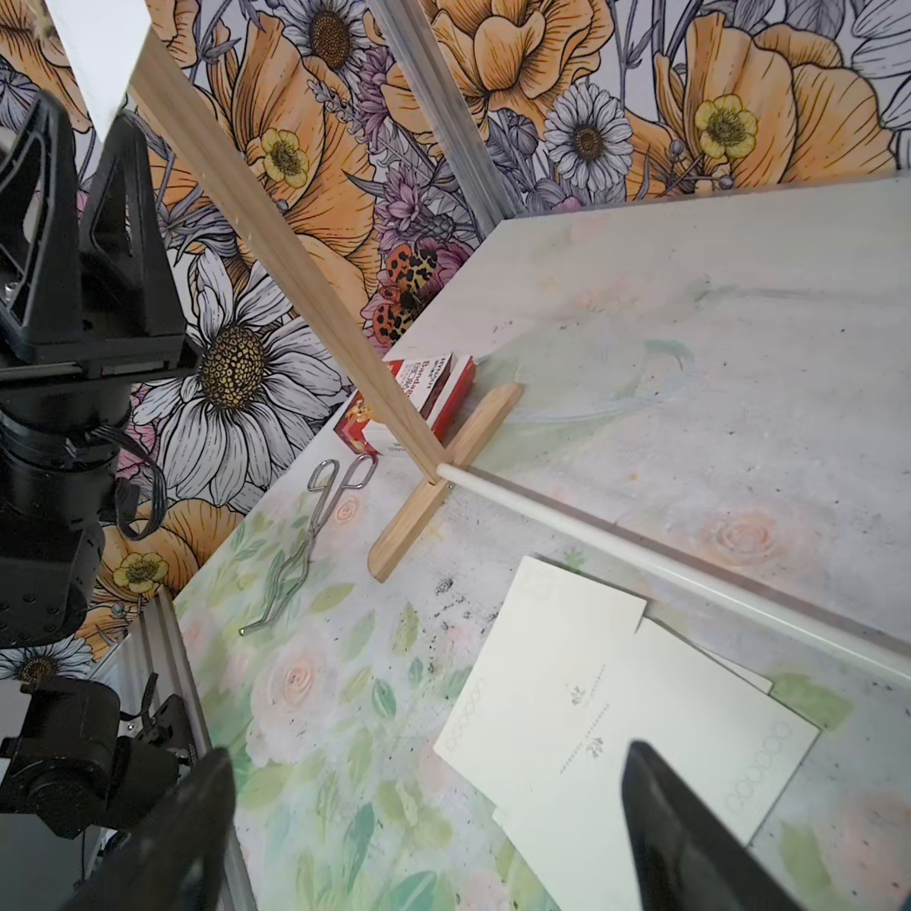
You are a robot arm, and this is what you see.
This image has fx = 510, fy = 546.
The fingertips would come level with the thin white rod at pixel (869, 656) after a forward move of 111 mm.
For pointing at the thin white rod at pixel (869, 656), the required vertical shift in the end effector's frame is down.
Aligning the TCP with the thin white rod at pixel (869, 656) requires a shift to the right.
